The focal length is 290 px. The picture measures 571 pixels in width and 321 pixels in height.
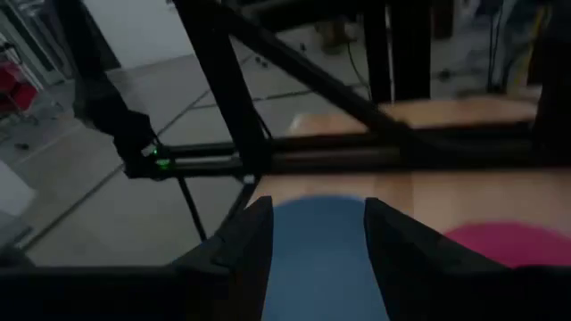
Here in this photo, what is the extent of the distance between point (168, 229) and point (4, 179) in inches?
43.70

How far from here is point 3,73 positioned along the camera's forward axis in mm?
2423

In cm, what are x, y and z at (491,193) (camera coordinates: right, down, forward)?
(21.5, 3.3, 30.5)

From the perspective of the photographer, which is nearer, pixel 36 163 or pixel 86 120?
pixel 86 120

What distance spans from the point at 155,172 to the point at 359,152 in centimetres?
33.7

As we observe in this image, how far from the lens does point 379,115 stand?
33.1 cm

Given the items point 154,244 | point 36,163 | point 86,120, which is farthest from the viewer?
point 36,163

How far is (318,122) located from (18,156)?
2830 millimetres

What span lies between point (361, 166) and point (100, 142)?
2348 mm

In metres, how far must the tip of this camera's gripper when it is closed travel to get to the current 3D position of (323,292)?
0.173

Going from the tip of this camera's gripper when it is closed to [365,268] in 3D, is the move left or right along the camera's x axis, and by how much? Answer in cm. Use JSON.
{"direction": "right", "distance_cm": 5.5}

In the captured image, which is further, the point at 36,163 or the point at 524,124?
the point at 36,163

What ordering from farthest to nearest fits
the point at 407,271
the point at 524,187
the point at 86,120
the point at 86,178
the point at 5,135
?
1. the point at 5,135
2. the point at 86,178
3. the point at 86,120
4. the point at 524,187
5. the point at 407,271

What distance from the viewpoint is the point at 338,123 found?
0.506 meters

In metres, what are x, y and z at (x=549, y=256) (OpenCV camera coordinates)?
(0.186, 0.068, 0.206)

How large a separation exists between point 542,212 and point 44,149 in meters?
2.982

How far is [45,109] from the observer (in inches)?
103.08

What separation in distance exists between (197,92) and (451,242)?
8.502 feet

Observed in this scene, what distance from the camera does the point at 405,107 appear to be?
1.629 feet

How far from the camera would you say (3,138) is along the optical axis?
2.658 metres

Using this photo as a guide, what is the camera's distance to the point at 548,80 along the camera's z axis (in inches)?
10.82

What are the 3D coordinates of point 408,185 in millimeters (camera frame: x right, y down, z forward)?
(143, 29, 347)

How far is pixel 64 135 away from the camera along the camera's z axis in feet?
7.952

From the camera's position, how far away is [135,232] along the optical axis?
1.269m

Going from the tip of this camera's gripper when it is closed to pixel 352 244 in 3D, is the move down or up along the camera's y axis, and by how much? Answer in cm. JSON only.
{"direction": "down", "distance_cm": 5.4}

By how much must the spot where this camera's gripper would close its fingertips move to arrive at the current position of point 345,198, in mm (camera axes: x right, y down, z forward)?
(38, 13, 137)

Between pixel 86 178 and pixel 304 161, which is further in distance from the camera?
pixel 86 178
